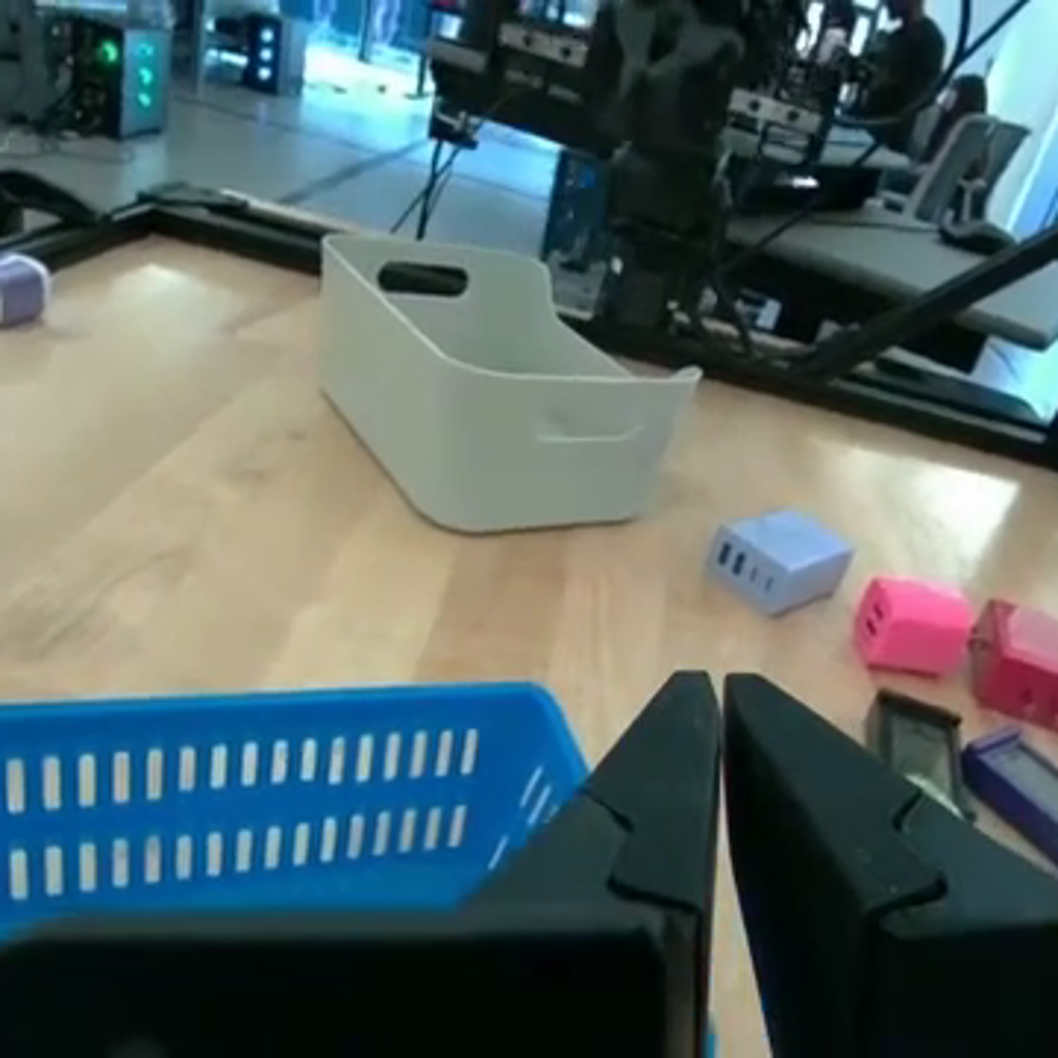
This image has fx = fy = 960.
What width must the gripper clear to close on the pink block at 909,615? ~5 centimeters.
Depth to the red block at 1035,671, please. ~41 centimeters.
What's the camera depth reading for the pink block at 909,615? ~42 centimeters.
